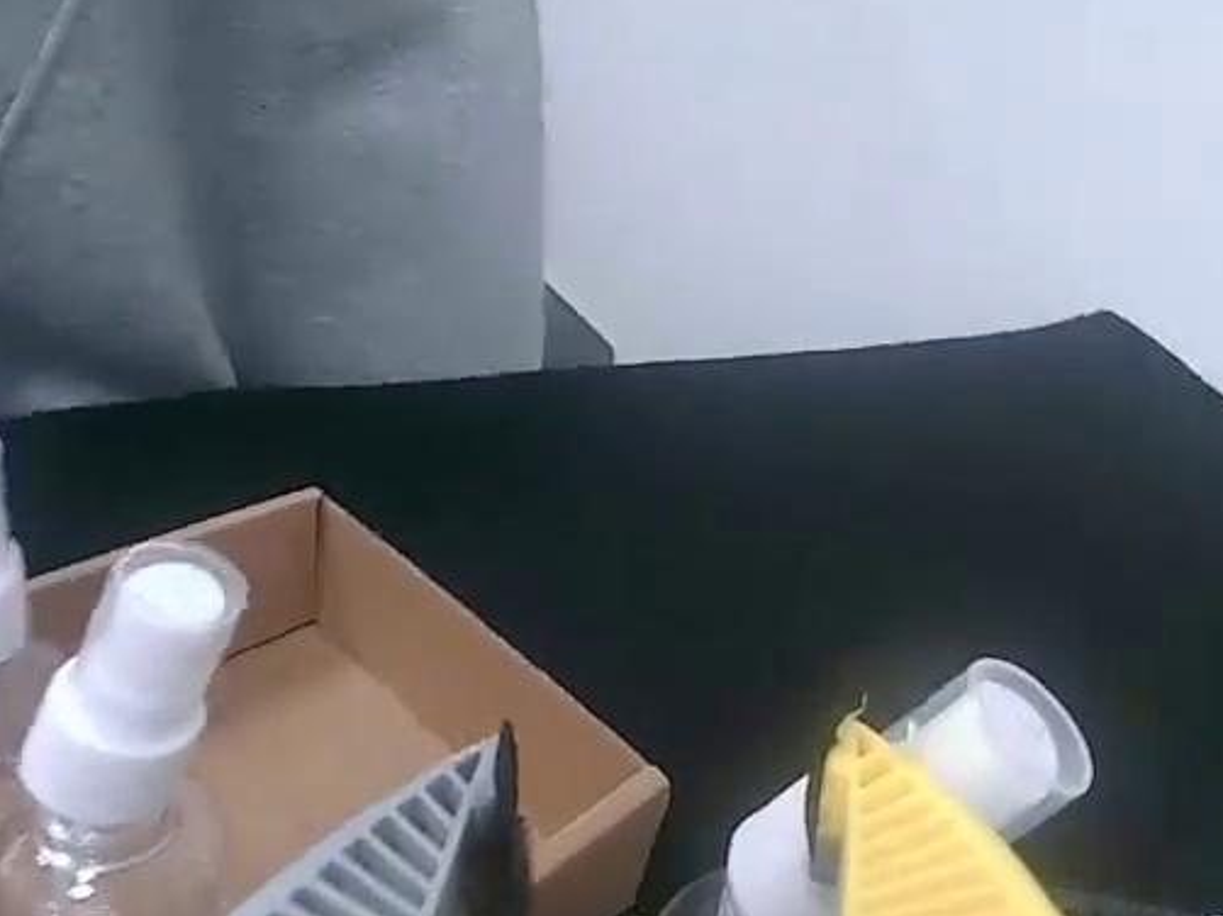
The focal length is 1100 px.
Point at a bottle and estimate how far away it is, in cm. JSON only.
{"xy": [105, 863], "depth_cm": 18.1}
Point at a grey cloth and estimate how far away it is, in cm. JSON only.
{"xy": [252, 181], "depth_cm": 43.6}
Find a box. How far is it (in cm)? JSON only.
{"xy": [359, 673], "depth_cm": 35.3}
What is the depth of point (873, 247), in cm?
84.4
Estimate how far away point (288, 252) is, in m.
0.46
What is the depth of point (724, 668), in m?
0.39
